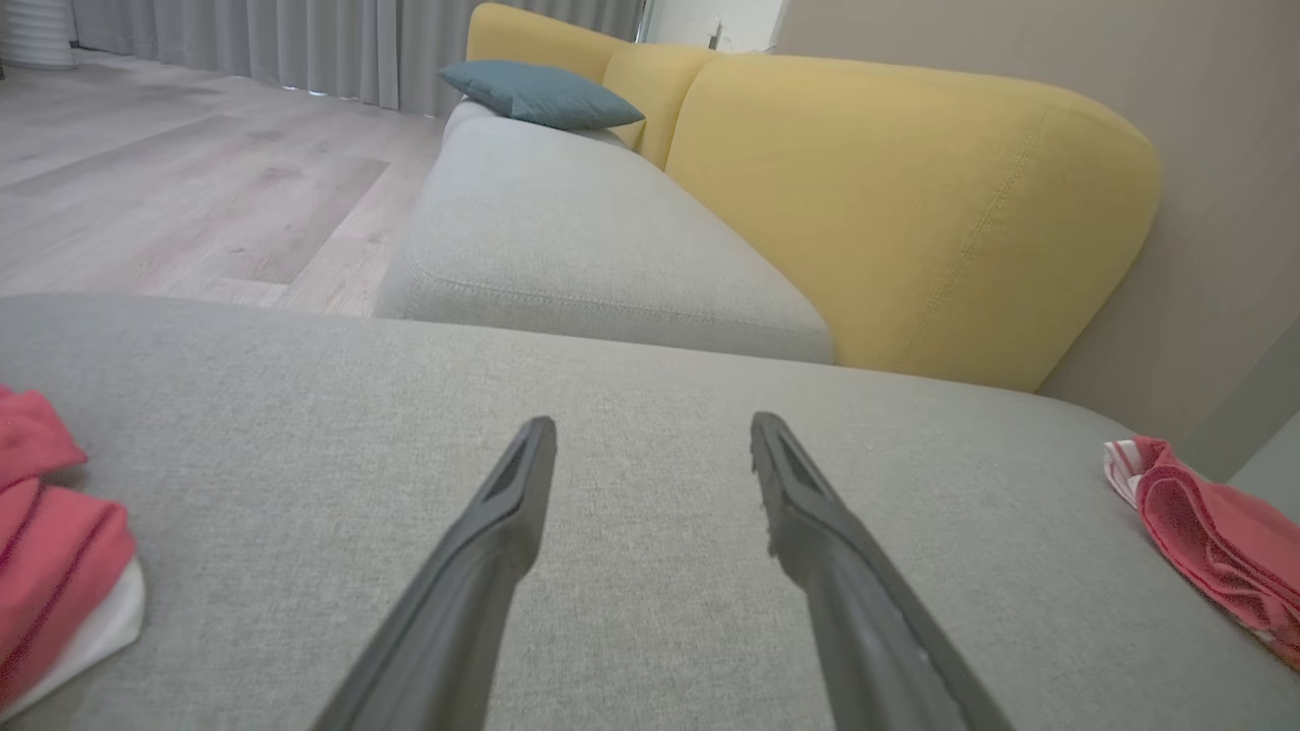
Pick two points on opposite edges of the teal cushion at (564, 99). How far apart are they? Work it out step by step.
Physical size ~ 65.5 cm
Edge pixels: (440, 72), (643, 117)
Size in pixels = sqrt((643 - 440)**2 + (117 - 72)**2) = 208 px
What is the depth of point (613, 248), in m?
0.602
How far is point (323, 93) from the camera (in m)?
2.881
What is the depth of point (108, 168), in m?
1.272
